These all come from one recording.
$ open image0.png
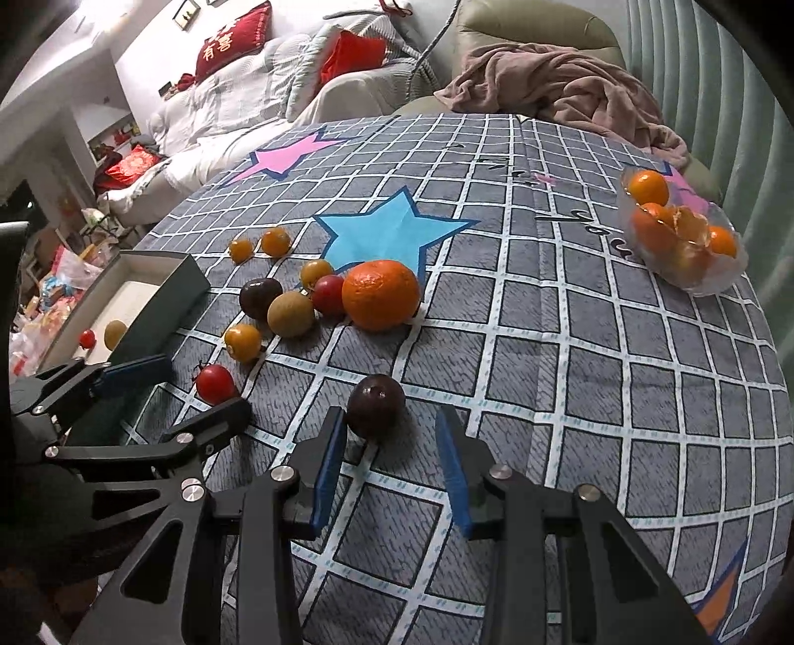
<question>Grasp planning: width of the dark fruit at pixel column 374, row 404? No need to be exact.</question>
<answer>2 cm</answer>
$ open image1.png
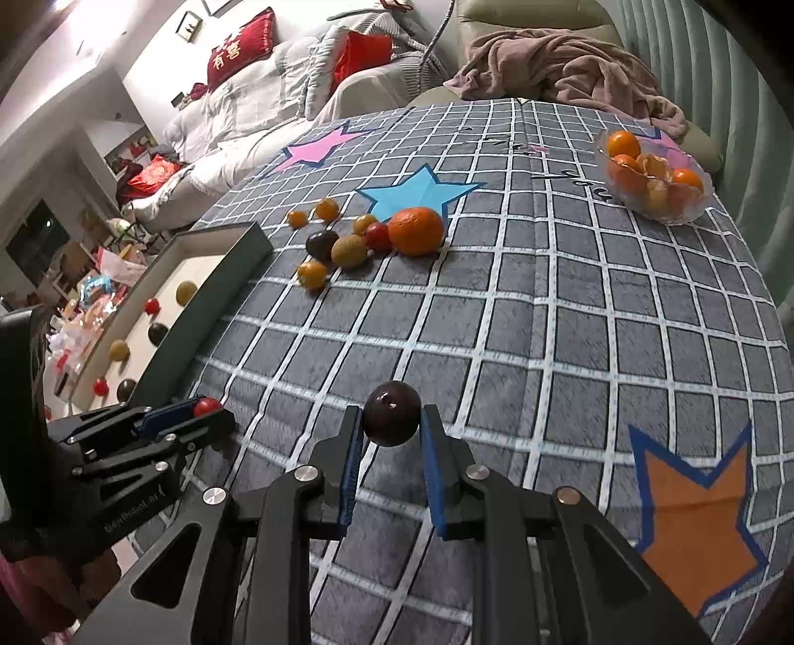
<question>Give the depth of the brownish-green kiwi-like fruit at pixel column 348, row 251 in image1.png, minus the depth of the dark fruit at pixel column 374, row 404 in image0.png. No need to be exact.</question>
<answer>10 cm</answer>
